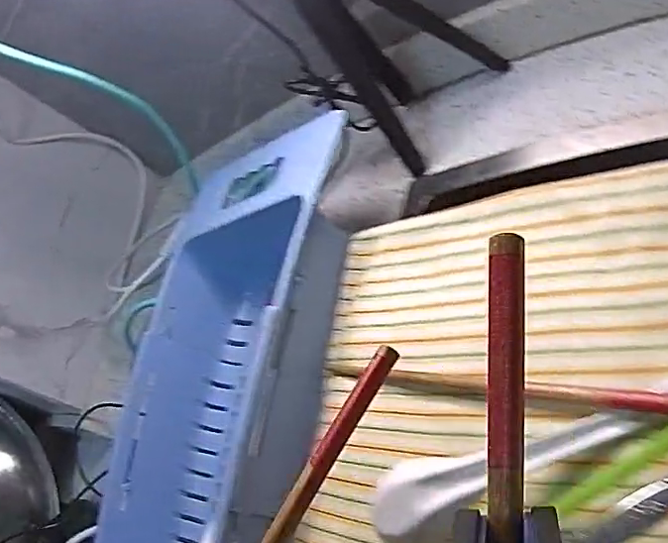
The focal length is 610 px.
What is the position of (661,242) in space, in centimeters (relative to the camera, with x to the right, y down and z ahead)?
(13.2, -1.5, 22.5)

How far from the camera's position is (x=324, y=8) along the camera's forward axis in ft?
1.178

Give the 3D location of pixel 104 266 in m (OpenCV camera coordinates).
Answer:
(-0.264, -0.014, 0.667)

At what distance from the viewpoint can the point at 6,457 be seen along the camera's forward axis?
2.191 feet

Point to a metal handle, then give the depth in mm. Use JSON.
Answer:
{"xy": [635, 509], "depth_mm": 183}

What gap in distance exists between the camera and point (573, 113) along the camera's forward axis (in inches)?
13.85

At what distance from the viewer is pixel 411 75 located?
1.538 feet

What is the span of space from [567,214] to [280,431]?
181mm

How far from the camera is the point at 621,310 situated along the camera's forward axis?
22.5 centimetres

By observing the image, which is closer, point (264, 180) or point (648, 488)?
point (648, 488)

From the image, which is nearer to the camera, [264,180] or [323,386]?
[323,386]

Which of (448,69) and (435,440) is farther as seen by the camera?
(448,69)

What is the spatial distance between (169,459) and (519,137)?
0.335 meters

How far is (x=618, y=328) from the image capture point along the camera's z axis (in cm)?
22.2

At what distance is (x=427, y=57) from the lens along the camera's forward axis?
44.7cm

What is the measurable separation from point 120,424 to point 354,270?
0.693 ft

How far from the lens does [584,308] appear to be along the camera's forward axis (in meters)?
0.238

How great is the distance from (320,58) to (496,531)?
17.94 inches
